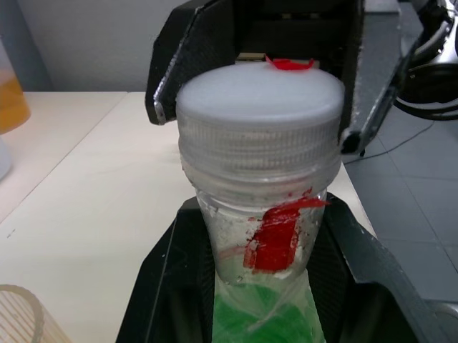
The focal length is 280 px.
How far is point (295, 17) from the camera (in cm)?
9.8
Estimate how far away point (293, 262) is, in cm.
6.7
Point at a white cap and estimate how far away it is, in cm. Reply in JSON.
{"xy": [244, 137], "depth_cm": 5.1}
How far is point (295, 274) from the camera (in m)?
0.071
